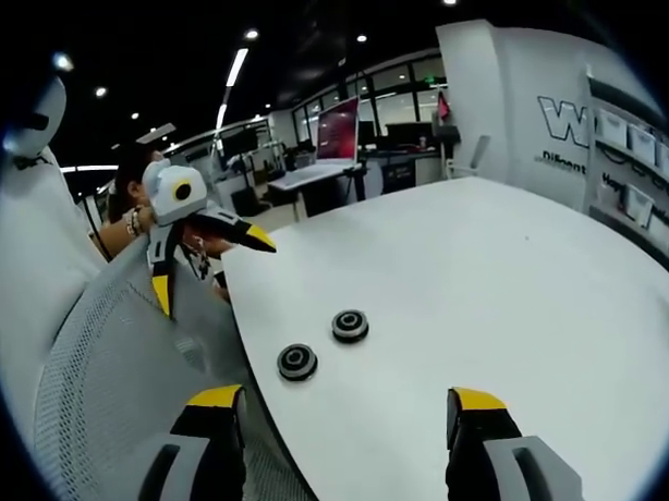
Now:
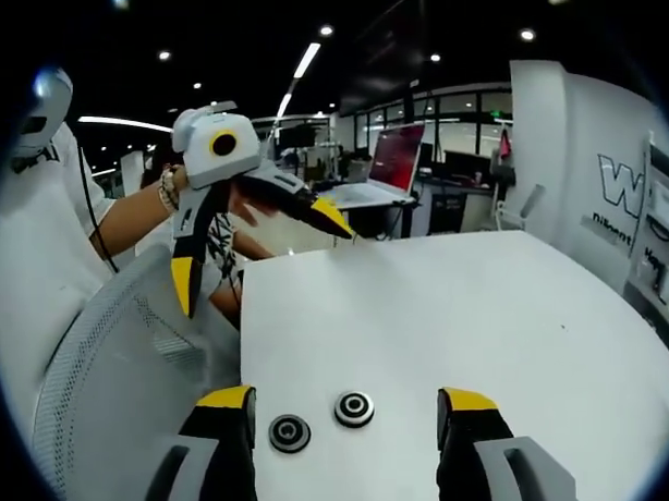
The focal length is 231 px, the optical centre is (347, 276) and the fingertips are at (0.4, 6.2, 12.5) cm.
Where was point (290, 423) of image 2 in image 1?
[296, 350]
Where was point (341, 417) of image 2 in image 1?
[339, 334]
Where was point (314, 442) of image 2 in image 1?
[320, 366]
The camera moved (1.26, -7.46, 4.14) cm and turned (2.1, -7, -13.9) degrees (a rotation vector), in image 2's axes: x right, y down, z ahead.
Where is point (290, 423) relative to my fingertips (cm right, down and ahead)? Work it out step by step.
In image 1: (296, 350)
Lens distortion: too large to triangulate
Depth by eye ≈ 20.1 cm
Right of the camera ≈ -5.9 cm
Down from the camera ≈ 15.3 cm
From the fingertips = (right, down, depth) - fingertips = (-5.9, 15.3, 20.1) - (0.4, 6.2, 12.5) = (-6.3, 9.1, 7.6) cm
Is that point where the fingertips would close? no
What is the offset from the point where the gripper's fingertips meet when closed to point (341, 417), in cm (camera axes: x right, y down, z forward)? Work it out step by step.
In image 1: (339, 334)
Lens distortion: too large to triangulate
Depth by eye ≈ 21.2 cm
Right of the camera ≈ -0.6 cm
Down from the camera ≈ 14.9 cm
From the fingertips = (right, down, depth) - fingertips = (-0.6, 14.9, 21.2) - (0.4, 6.2, 12.5) = (-1.0, 8.7, 8.7) cm
Is that point where the fingertips would close? no
